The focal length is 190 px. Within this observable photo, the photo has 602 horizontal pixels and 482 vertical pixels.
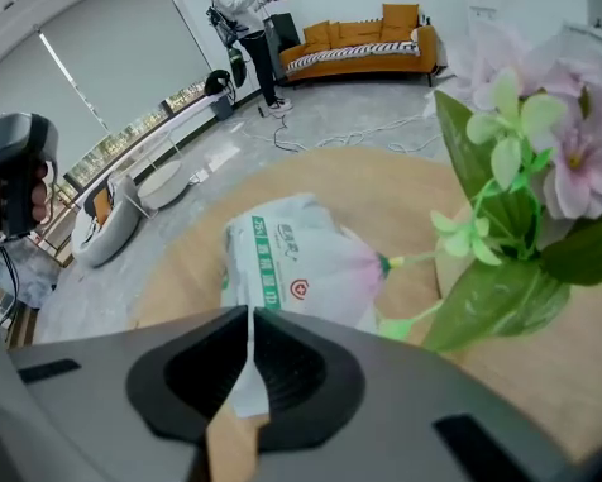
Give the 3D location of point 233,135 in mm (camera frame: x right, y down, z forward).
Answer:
(-682, -1120, 1742)

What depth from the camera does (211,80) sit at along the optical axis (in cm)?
191.6

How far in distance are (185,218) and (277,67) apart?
273.8 cm

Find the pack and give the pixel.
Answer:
[299, 254]

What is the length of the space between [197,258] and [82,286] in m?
1.808

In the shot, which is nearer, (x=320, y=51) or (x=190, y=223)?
(x=190, y=223)

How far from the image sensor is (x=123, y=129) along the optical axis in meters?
1.495

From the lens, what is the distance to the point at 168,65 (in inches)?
58.39

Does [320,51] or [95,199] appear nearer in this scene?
[95,199]

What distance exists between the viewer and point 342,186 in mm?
261

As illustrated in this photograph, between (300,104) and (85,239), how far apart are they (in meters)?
2.509

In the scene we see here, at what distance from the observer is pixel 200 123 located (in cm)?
218.3

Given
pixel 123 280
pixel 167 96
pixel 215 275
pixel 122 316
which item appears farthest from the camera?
pixel 167 96

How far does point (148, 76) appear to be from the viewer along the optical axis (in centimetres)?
137.9

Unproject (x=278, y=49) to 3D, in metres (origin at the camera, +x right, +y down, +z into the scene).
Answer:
(-0.145, -2.671, 1.927)

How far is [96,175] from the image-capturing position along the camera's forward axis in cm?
150.6

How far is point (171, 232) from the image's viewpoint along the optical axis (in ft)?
3.421

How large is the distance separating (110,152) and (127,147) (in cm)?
24.2
